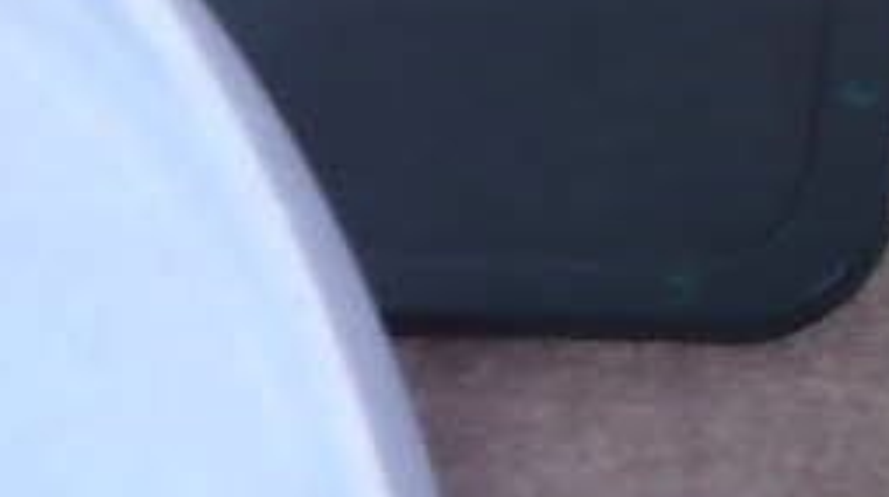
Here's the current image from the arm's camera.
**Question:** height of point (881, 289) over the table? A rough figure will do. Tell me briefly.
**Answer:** It's 0 mm up.

